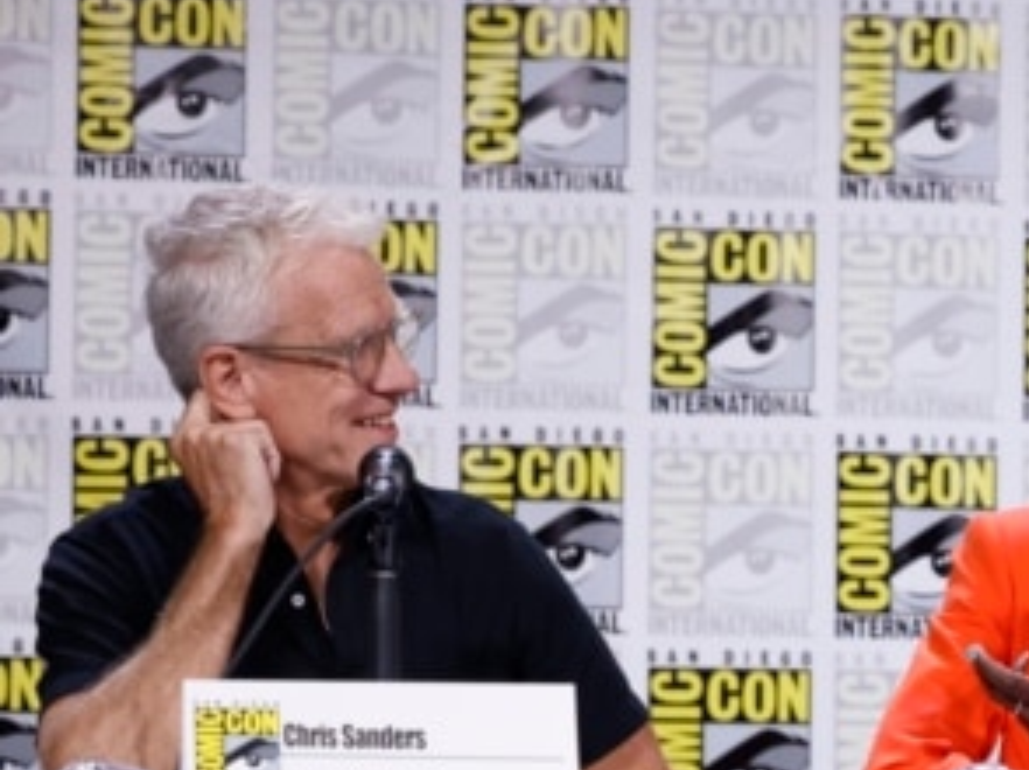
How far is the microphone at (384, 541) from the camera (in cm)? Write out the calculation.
Edge pixels: (387, 445), (387, 680)
Physical size parallel to the image plane ≈ 20.2 cm
Apparent size = 680 − 445 = 235 px
Focal length ≈ 6070 px
Distance from the camera = focal length × physical size ÷ apparent size = 6070 × 20.2 ÷ 235 = 521.8 cm
